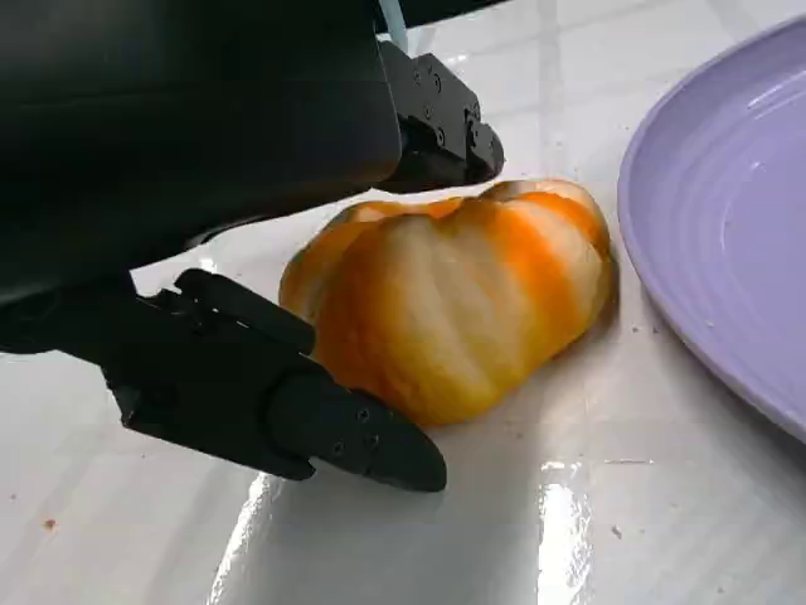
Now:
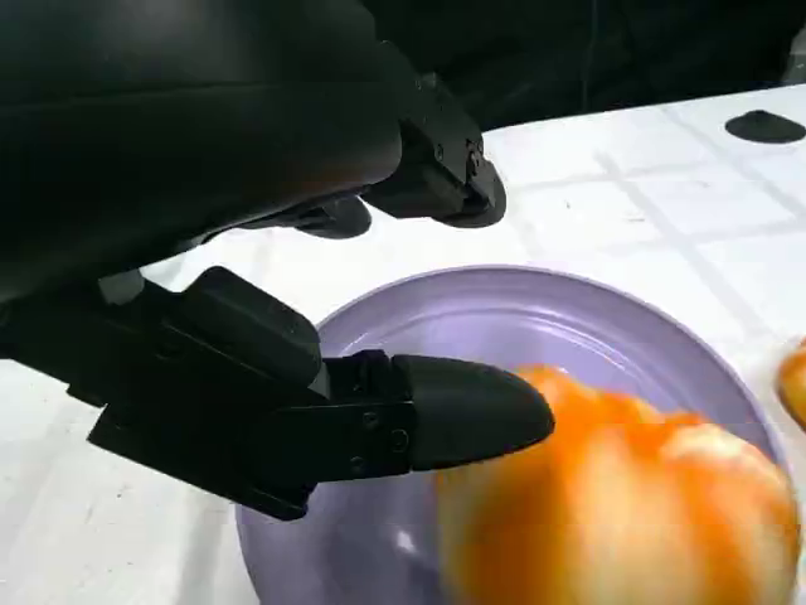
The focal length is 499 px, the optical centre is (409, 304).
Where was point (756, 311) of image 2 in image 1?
out of view
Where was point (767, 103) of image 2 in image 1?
out of view
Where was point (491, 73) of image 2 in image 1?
out of view
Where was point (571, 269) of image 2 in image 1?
out of view
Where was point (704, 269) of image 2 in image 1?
out of view
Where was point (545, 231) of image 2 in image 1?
out of view
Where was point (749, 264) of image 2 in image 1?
out of view
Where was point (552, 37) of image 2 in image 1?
out of view
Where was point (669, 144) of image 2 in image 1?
out of view
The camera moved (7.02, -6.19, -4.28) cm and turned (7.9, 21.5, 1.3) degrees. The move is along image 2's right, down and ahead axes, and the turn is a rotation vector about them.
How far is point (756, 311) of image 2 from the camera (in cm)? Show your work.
Same point in image 1: out of view, so can't triangulate
Depth by eye ≈ 25.8 cm
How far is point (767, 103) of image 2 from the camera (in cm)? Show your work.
Same point in image 1: out of view, so can't triangulate
Depth by eye ≈ 44.2 cm
